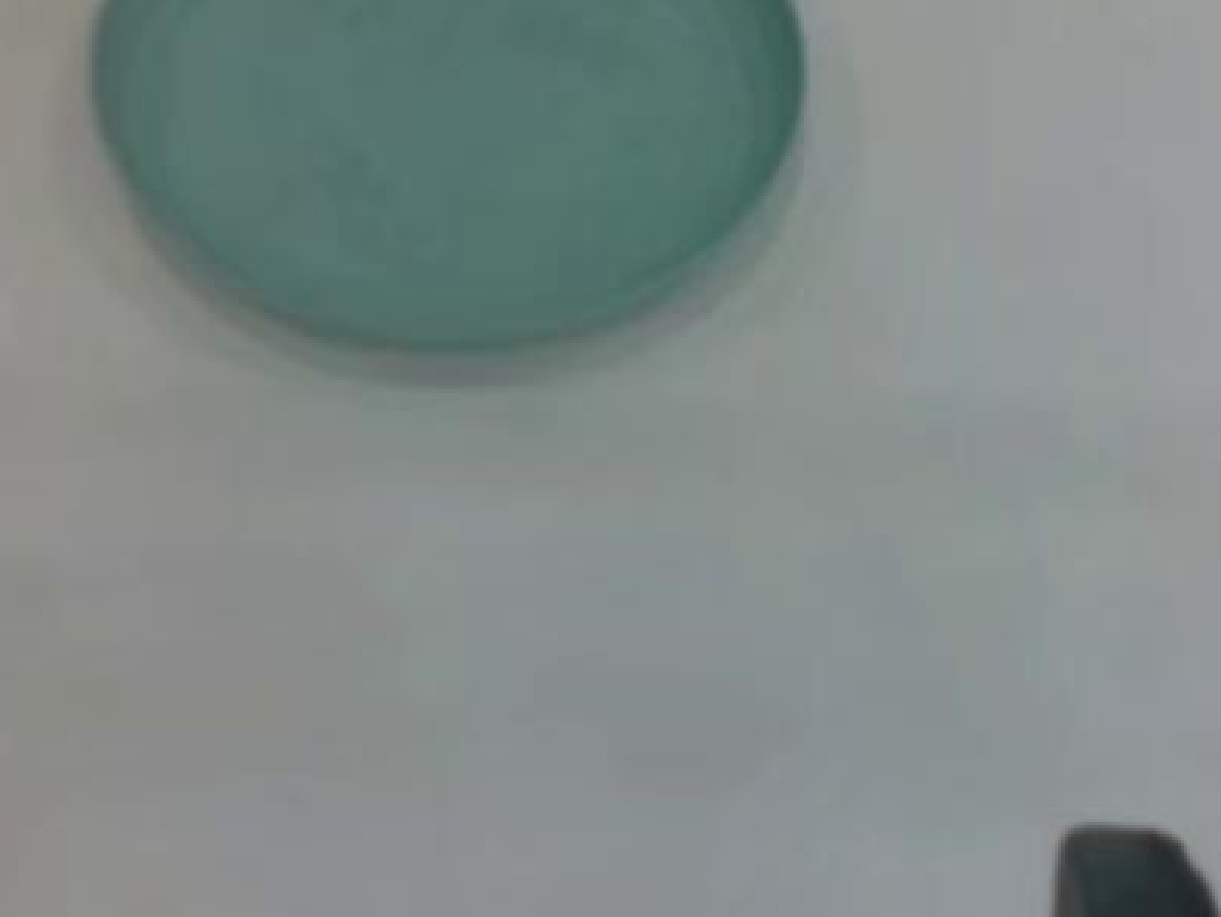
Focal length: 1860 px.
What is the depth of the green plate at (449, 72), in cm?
54.5
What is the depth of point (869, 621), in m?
0.48
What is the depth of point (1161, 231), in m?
0.56
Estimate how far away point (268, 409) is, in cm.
50.6
